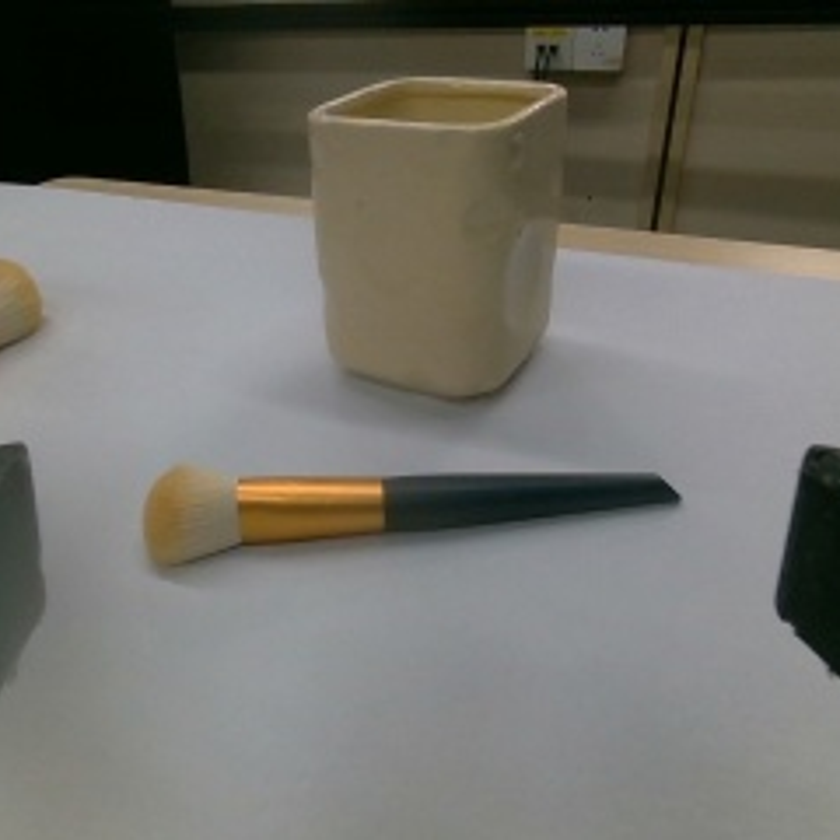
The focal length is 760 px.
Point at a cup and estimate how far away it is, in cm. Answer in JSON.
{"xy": [435, 148], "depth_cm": 25.2}
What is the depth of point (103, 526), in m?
0.259
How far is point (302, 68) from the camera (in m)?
1.601
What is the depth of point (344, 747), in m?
0.183
